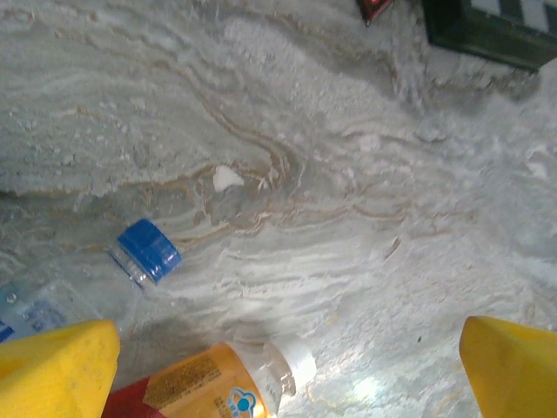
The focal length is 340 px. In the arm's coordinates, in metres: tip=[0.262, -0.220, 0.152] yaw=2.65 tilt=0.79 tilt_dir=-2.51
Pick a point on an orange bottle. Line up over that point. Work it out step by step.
Orange bottle: at (209, 392)
Spot straight below the gripper: (201, 315)
Error right in the image ≈ -0.004 m
Error up in the image ≈ -0.033 m
Image right, in the arm's axes = (cos(yaw), sin(yaw)) = (cos(2.65), sin(2.65)) = (-0.882, 0.472)
Image up, in the arm's axes = (-sin(yaw), cos(yaw)) = (-0.472, -0.882)
Move = error right * image right + error up * image up = -0.004 * (-0.882, 0.472) + (-0.033) * (-0.472, -0.882) = (0.019, 0.027) m
New position = tip + move = (0.262, -0.220) + (0.019, 0.027) = (0.281, -0.193) m
Distance to move = sqrt(0.019^2 + 0.027^2) = 0.033 m
Lined up already (within 0.02 m)? 0.033 >= 0.02, so no
